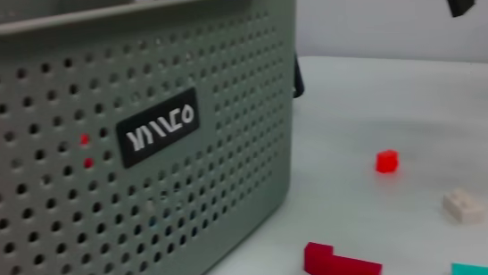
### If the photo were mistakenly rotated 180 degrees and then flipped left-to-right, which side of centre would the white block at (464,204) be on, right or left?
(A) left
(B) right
(B)

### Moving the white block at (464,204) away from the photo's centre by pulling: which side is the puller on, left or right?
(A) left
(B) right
(B)

